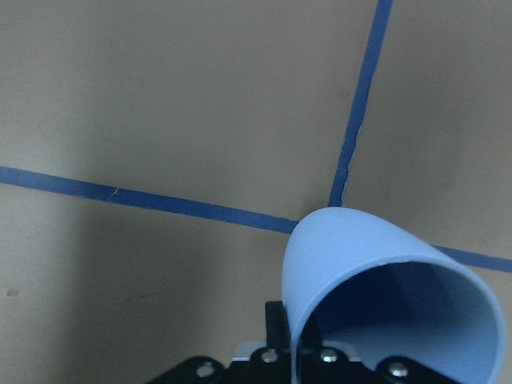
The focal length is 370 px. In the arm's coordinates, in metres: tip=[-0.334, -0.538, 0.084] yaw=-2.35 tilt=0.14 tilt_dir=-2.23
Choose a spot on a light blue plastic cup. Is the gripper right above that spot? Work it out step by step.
Light blue plastic cup: at (382, 294)
Going straight down, the gripper lands at: (258, 265)
Gap right in the image ≈ 0.061 m
Gap up in the image ≈ -0.003 m
Image right, in the arm's axes = (cos(yaw), sin(yaw)) = (cos(-2.35), sin(-2.35)) = (-0.703, -0.711)
Image up, in the arm's axes = (-sin(yaw), cos(yaw)) = (0.711, -0.703)
Move = gap right × image right + gap up × image up = 0.061 × (-0.703, -0.711) + (-0.003) × (0.711, -0.703) = (-0.045, -0.041) m
Goal = tip + move = (-0.334, -0.538) + (-0.045, -0.041) = (-0.379, -0.579) m
Length of the move = √((-0.045)² + (-0.041)²) = 0.061 m
Lined up (within 0.02 m)? 0.061 ≥ 0.02, so no
